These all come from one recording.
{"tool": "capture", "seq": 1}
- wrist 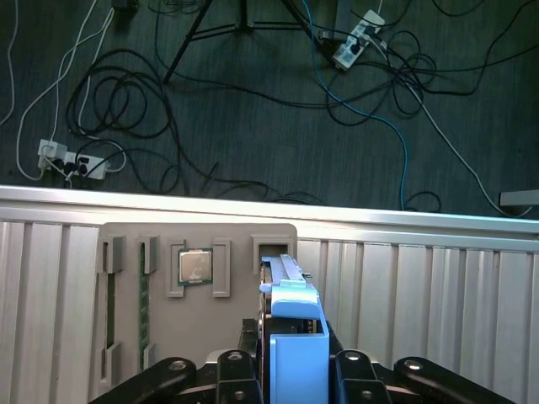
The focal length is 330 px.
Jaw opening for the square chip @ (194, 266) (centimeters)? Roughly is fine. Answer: 3
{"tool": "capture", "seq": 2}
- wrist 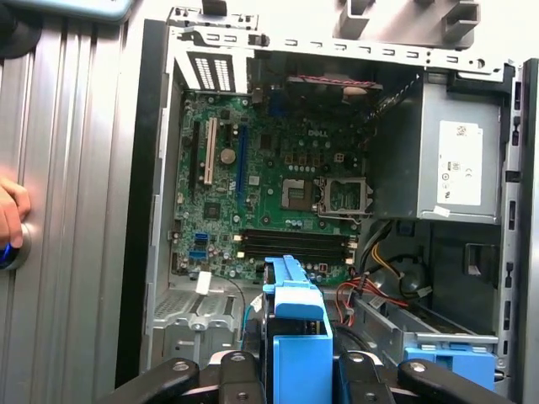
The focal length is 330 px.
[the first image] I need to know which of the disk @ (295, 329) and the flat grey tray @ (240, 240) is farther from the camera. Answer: flat grey tray
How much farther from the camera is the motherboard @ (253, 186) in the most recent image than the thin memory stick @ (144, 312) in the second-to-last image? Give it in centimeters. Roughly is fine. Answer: 11
